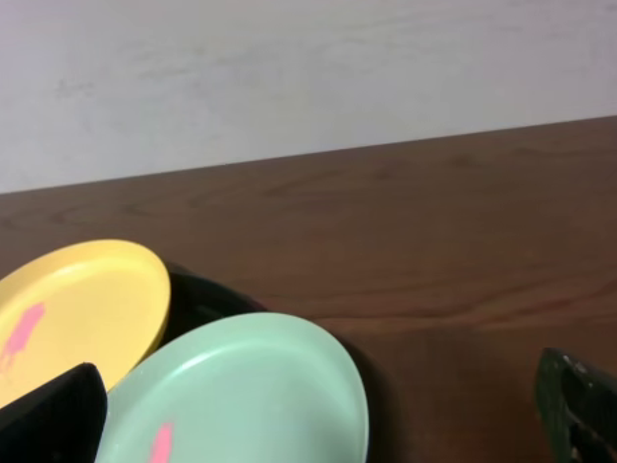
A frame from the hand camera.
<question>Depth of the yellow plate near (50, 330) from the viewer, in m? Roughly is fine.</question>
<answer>The camera is 0.37 meters from the yellow plate near (50, 330).</answer>
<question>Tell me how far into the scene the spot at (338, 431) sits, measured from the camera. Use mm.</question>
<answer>I'd say 228 millimeters.</answer>
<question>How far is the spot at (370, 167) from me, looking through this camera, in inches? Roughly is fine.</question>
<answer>That's 21 inches.</answer>
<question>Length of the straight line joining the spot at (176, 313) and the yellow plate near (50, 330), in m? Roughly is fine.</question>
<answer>Roughly 0.11 meters.</answer>
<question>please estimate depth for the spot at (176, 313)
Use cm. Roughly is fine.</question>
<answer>38 centimeters, roughly.</answer>
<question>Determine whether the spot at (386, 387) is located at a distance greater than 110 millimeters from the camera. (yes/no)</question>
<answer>yes</answer>
